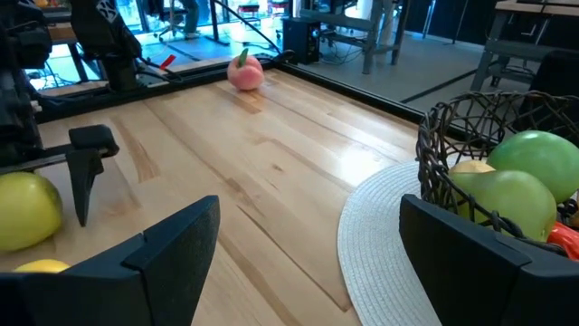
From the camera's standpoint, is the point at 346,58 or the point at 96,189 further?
the point at 346,58

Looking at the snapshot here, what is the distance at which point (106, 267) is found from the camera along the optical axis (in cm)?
5.9

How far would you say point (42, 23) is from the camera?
336 mm

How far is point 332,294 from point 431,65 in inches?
171.76

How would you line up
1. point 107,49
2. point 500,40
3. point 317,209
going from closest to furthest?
point 317,209
point 107,49
point 500,40

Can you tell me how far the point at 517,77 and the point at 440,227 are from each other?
3.712 metres

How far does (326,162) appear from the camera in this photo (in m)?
0.433

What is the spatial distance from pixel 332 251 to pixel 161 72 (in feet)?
1.939

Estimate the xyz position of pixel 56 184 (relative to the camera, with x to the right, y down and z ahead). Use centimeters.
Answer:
(-30.7, 2.7, 38.7)

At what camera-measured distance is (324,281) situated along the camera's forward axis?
269 millimetres

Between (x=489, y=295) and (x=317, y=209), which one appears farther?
(x=317, y=209)

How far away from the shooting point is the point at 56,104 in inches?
21.04

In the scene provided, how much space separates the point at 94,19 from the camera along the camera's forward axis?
0.496 metres

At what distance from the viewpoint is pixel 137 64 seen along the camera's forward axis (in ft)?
2.124

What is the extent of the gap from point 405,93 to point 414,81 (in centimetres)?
45.3

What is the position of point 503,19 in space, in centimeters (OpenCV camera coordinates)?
(191.6, -128.5, 261.2)

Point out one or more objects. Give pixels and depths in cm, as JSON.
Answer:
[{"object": "plate", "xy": [389, 244], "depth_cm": 30.1}]

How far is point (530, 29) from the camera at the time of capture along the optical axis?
255.2 centimetres
